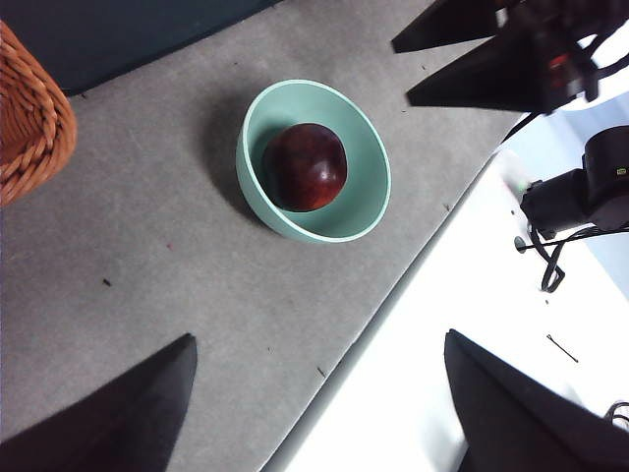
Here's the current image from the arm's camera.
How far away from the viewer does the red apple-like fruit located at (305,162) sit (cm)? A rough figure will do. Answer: 30
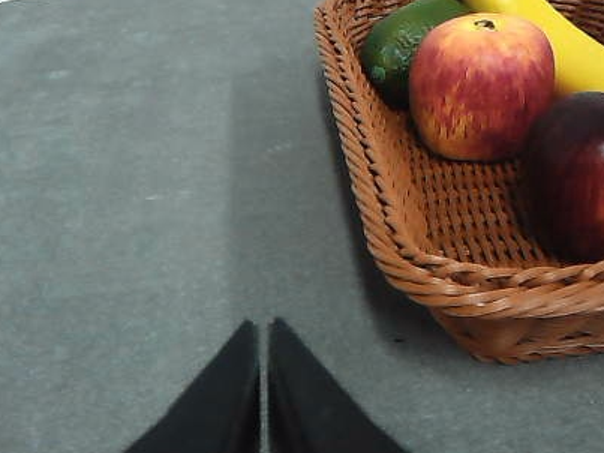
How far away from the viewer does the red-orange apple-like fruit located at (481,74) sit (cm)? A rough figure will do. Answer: 31
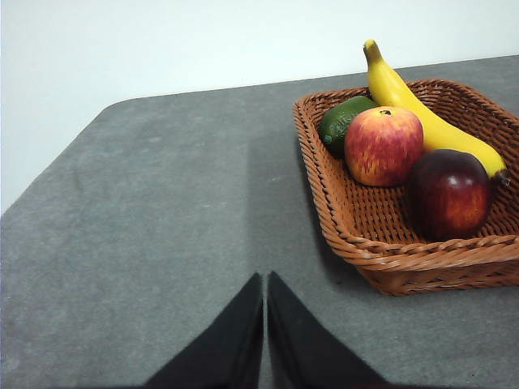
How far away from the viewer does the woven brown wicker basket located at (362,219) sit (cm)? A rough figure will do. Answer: 32
